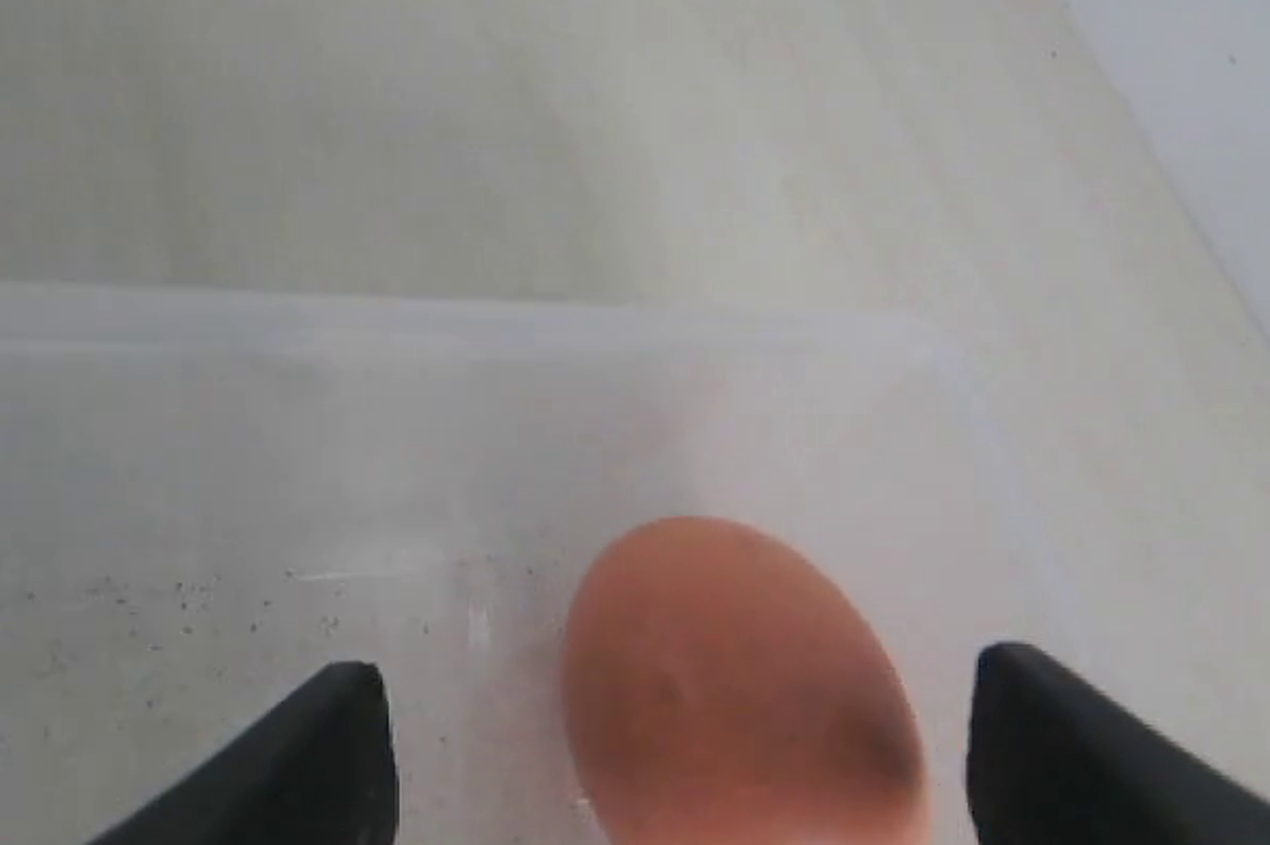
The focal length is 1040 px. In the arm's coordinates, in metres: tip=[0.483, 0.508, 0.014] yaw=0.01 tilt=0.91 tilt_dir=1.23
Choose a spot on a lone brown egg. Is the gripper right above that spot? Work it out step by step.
Lone brown egg: at (744, 736)
Spot straight below the gripper: (680, 733)
Error right in the image ≈ 0.006 m
Error up in the image ≈ 0.000 m
Image right, in the arm's axes = (cos(yaw), sin(yaw)) = (cos(0.01), sin(0.01)) = (1.000, 0.010)
Image up, in the arm's axes = (-sin(yaw), cos(yaw)) = (-0.010, 1.000)
Move = error right × image right + error up × image up = 0.006 × (1.000, 0.010) + 0.000 × (-0.010, 1.000) = (0.006, 0.000) m
New position = tip + move = (0.483, 0.508) + (0.006, 0.000) = (0.489, 0.508) m
Length of the move = √(0.006² + 0.000²) = 0.006 m
Lined up (within 0.02 m)? 0.006 < 0.02, so yes
